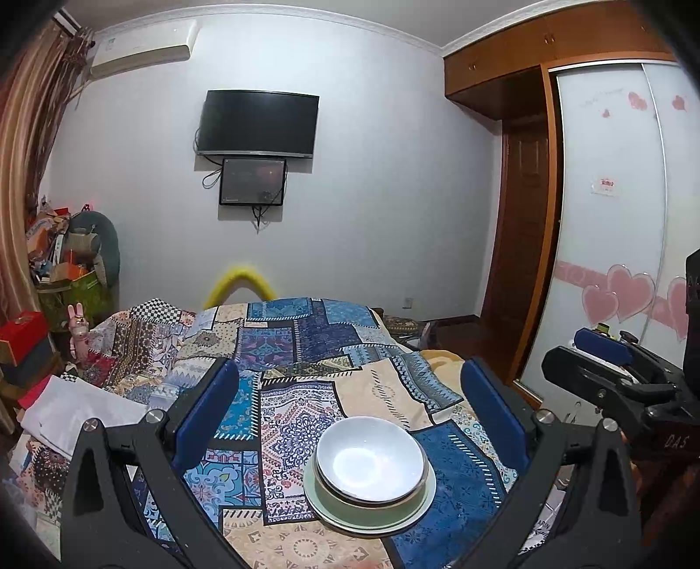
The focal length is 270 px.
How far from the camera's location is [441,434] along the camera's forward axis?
44.1 centimetres

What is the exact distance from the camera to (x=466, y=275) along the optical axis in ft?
7.70

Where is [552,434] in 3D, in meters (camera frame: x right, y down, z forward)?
(0.078, 0.059, 0.070)

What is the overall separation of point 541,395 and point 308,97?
2.28m

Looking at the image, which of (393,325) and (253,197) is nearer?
(253,197)

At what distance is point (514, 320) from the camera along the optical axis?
2.01 metres

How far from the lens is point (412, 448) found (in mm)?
326

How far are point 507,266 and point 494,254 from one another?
204 mm

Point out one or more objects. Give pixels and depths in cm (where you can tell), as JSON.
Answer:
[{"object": "pale green plate", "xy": [372, 514]}, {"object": "white bowl", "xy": [370, 463], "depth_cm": 33.0}, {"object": "TV", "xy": [257, 123], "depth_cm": 135.5}, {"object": "patchwork bedspread", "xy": [302, 350], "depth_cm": 84.5}, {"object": "wardrobe", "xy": [621, 218]}]

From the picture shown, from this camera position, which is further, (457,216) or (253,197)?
(457,216)

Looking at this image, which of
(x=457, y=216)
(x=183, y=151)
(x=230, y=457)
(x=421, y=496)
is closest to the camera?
(x=421, y=496)

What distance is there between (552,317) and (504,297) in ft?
3.36

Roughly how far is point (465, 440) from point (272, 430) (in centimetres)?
36.7

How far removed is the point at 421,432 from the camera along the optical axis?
1.470 ft

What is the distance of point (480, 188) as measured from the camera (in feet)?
7.02

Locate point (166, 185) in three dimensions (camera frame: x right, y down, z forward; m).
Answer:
(-1.153, -0.608, 1.317)

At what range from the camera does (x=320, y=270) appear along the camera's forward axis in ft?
6.03

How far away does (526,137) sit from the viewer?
1.72 metres
